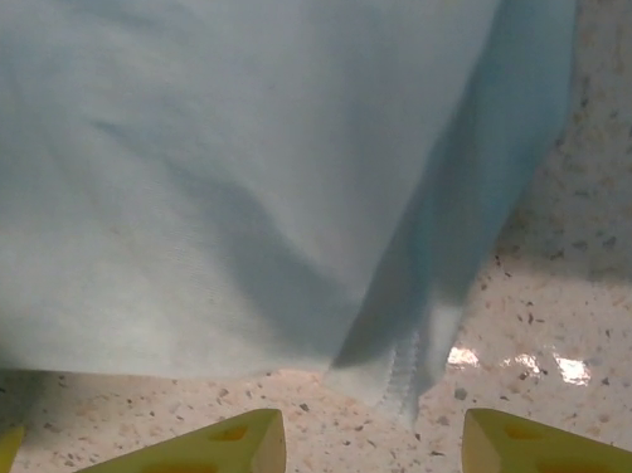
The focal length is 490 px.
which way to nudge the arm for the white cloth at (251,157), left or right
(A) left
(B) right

A

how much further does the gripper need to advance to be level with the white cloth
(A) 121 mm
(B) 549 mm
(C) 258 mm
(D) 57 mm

D

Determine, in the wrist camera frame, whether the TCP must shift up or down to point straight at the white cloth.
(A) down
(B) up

B

